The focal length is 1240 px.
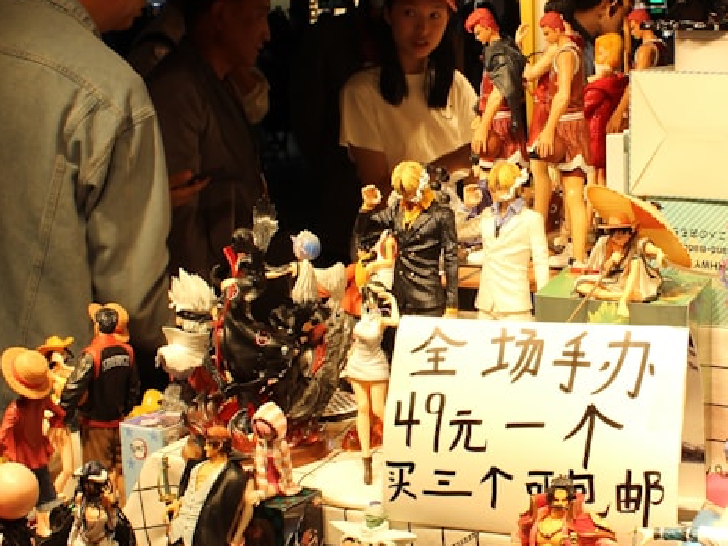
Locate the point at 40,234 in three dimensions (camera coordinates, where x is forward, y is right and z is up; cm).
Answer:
(280, -71, 9)

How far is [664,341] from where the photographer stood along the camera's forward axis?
2.54 m

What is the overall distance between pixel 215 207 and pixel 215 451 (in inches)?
56.7

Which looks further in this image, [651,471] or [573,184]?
[573,184]

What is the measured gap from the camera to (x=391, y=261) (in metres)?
3.25

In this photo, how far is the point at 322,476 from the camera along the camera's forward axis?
9.60 ft

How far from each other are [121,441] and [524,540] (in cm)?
109

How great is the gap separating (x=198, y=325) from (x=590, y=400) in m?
0.96

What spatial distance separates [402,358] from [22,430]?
849mm

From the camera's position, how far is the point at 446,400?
2636 mm

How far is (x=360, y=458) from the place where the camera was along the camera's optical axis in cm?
300

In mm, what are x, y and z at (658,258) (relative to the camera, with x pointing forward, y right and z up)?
(2898, 697, 34)

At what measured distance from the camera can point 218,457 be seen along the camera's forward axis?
8.54 feet

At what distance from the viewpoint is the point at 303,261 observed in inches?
117

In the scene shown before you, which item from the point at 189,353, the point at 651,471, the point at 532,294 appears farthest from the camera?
the point at 532,294

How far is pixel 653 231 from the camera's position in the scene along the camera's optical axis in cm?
291

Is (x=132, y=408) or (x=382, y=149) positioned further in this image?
(x=382, y=149)

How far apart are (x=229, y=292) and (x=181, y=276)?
0.18m

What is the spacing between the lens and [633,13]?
14.1 feet

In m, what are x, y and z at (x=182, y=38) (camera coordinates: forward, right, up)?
(3.98, -0.57, 0.75)

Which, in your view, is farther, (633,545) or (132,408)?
(132,408)

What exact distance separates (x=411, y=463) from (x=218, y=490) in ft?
1.31

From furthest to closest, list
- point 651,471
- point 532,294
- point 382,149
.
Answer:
point 382,149, point 532,294, point 651,471
